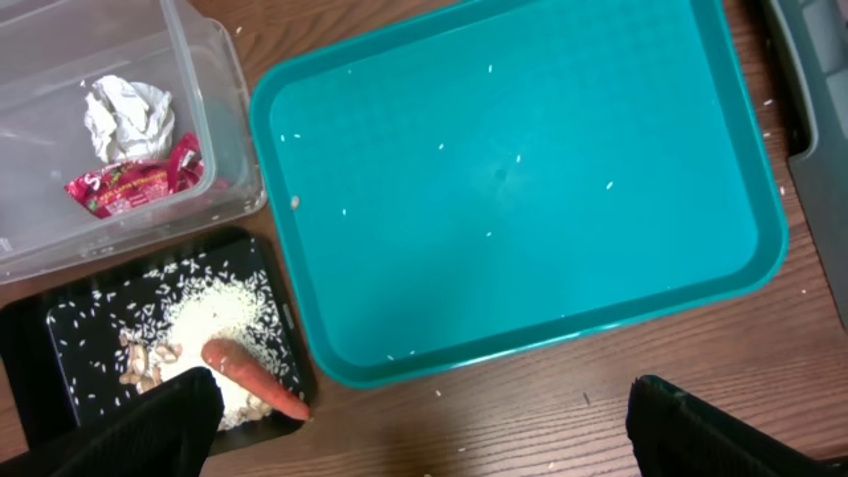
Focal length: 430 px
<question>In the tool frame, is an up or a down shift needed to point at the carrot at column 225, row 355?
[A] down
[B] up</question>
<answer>[A] down</answer>
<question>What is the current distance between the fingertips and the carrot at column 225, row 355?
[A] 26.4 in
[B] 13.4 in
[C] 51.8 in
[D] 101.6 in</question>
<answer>[B] 13.4 in</answer>
